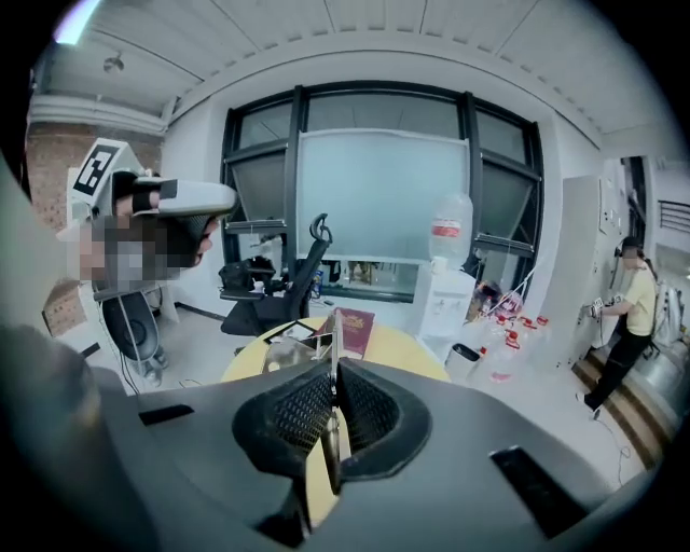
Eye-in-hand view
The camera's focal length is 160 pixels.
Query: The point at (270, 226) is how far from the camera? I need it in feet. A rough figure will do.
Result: The point at (270, 226) appears at a camera distance of 5 feet.
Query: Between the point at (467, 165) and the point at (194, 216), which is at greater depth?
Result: Comparing how far the point at (467, 165) and the point at (194, 216) are from the camera, the farther is the point at (467, 165).
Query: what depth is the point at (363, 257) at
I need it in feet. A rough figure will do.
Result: The point at (363, 257) is at a depth of 5 feet.
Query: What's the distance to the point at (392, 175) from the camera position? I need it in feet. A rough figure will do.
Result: From where the picture was taken, the point at (392, 175) is about 4 feet away.
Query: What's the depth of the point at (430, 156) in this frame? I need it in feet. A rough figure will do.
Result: Along the camera's viewing axis, the point at (430, 156) is 4 feet out.
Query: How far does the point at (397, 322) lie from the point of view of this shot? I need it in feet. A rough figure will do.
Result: In camera coordinates, the point at (397, 322) has a depth of 4 feet.
